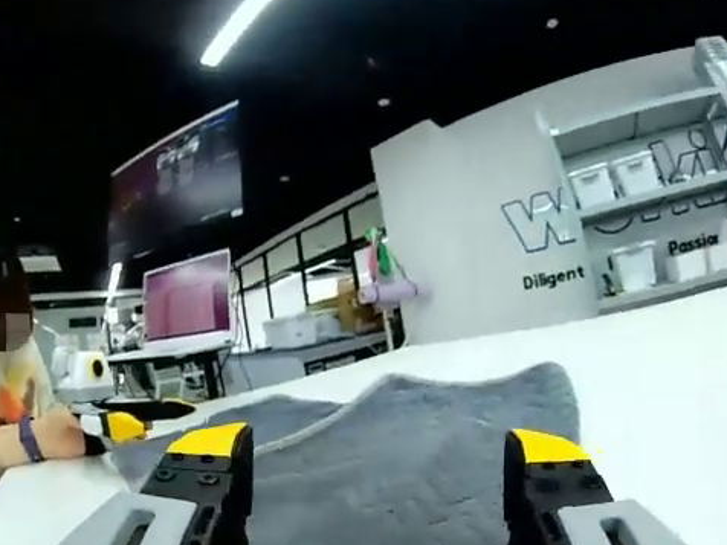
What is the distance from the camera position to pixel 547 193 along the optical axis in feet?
7.583

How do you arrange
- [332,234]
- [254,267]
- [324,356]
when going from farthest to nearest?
1. [254,267]
2. [332,234]
3. [324,356]

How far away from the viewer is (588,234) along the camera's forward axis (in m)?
2.060

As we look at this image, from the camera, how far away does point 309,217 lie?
479.9 cm

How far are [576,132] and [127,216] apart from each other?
7.956 feet

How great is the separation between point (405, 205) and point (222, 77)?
1.995m

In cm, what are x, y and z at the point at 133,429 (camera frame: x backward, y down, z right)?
(-23.3, 15.2, -23.0)

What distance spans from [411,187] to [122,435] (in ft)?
9.821

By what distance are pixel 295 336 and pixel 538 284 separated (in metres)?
1.989

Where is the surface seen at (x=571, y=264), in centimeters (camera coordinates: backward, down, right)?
(-218.3, -7.7, 164.1)

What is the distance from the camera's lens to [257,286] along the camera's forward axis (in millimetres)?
5622

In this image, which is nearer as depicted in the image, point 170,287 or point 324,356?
point 170,287

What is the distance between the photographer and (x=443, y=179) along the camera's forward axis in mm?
2786

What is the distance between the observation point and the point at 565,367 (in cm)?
39.1

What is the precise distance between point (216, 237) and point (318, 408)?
1.935ft

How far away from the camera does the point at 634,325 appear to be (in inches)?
18.76

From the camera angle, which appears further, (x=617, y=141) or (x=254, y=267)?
(x=254, y=267)

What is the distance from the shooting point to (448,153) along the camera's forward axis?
2.772 metres

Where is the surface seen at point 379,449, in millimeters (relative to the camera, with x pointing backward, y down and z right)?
(-232, 142, 12)

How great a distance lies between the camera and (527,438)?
8.4 centimetres

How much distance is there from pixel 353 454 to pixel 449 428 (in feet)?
0.278

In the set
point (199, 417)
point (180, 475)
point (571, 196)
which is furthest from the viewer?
point (571, 196)

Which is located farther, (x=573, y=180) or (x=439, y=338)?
(x=439, y=338)
